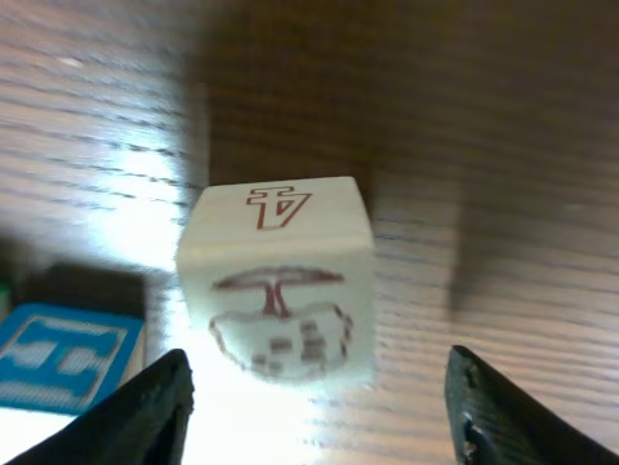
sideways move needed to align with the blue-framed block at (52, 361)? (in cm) left 5.5 centimeters
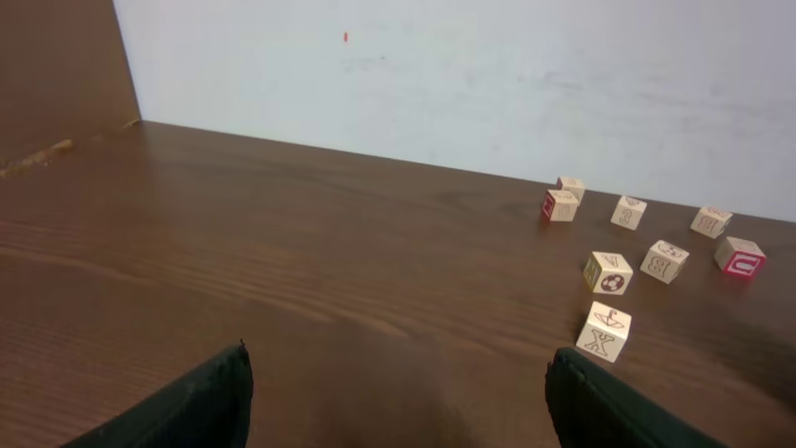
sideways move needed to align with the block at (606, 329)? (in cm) right 15.7 centimeters
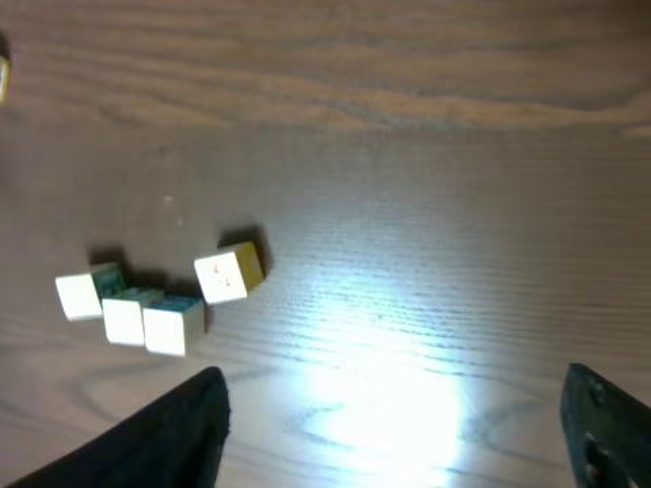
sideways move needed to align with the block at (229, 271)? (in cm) left 10.3 centimeters
